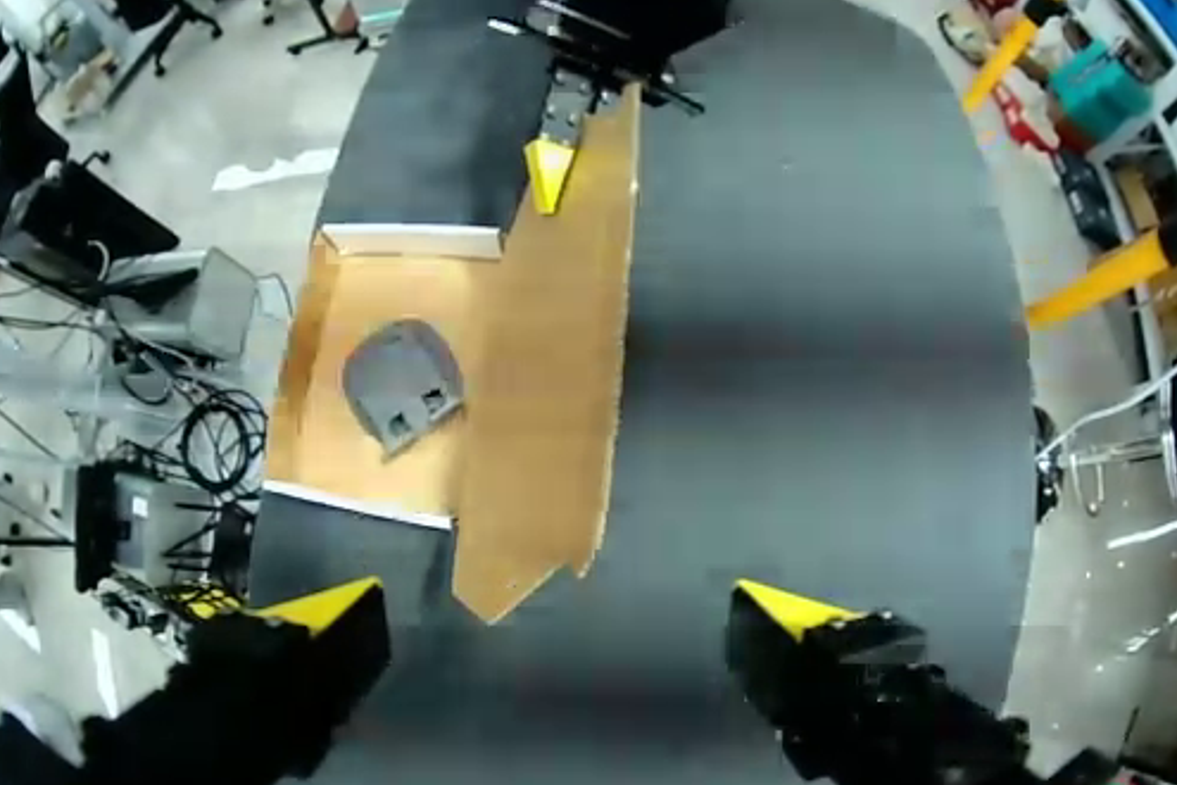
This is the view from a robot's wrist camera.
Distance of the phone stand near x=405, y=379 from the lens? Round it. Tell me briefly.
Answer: The phone stand near x=405, y=379 appears at a camera distance of 33 centimeters.
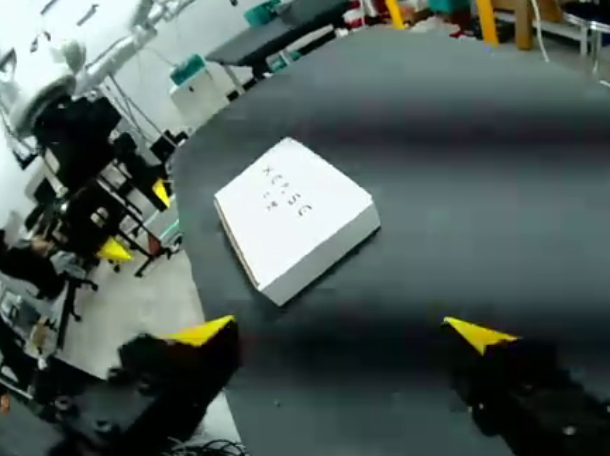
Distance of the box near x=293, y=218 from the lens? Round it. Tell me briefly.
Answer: The box near x=293, y=218 appears at a camera distance of 32 centimeters.
